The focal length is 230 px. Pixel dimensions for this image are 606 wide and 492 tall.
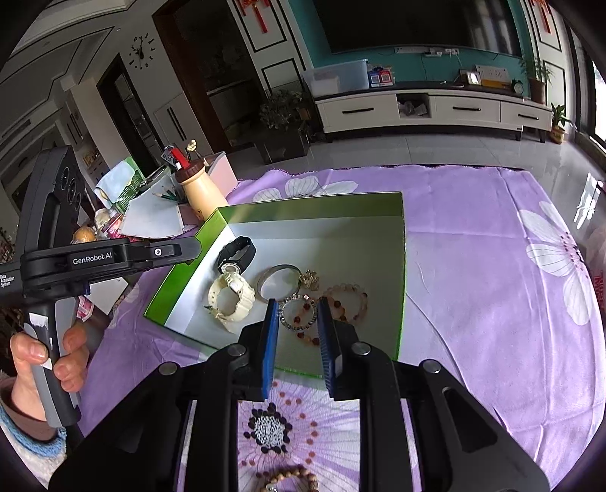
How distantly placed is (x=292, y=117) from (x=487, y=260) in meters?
1.90

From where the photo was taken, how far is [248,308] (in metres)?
0.27

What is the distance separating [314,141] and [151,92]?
2.21m

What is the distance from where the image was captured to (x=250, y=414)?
186mm

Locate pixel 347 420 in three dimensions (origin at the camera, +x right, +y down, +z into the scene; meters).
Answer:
(0.042, 0.154, 0.161)

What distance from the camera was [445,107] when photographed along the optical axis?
3.925ft

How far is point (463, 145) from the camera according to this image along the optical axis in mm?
1218

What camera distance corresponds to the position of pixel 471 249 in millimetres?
238

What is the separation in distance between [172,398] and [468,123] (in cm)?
196.5

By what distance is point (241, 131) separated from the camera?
2.91m

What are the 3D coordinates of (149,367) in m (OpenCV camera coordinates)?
(-0.221, 0.179, 0.255)

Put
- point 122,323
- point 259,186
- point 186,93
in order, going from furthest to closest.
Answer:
point 186,93 → point 259,186 → point 122,323

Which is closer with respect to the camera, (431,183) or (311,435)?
(311,435)

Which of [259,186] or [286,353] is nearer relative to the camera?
[286,353]

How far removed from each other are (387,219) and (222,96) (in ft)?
10.72

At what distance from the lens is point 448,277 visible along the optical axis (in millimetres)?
227

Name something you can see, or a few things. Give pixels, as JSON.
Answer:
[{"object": "thin silver bangle", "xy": [277, 282]}, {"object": "shallow green-walled cardboard box", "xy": [402, 265]}, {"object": "cream plastic watch", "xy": [232, 293]}]

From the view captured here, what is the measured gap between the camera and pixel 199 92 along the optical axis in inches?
82.38
